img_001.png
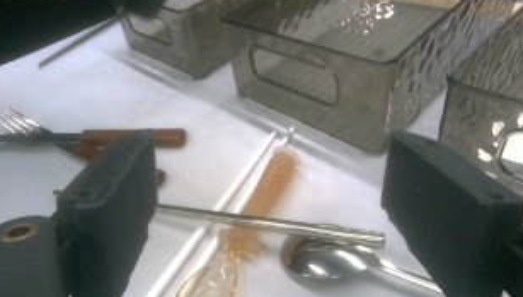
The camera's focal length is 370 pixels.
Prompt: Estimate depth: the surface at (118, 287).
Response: About 2.8 in from the camera.

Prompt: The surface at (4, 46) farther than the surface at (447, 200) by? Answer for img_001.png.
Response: By about 37.0 in.

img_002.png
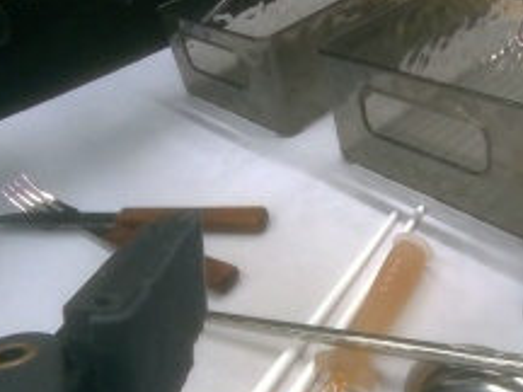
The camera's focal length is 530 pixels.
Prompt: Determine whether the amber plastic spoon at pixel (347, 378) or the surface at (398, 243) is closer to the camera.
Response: The amber plastic spoon at pixel (347, 378), it seems.

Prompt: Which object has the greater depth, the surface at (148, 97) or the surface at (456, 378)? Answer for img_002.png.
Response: I think the surface at (148, 97).

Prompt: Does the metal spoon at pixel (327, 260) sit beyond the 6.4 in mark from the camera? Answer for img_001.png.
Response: Yep

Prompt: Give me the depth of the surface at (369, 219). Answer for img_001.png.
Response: It's 9.2 in away.

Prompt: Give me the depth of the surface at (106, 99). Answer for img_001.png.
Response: Close to 14.8 in.

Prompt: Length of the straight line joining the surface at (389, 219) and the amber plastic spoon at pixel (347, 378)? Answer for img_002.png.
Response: About 4.2 in.

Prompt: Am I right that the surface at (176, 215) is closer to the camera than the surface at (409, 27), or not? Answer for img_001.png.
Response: Yep

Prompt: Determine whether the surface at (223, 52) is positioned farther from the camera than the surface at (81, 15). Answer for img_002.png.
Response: Nope

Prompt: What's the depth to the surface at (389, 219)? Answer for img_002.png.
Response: 11.3 in.

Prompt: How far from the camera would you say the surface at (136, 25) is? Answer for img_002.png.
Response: Somewhere near 46.9 in.

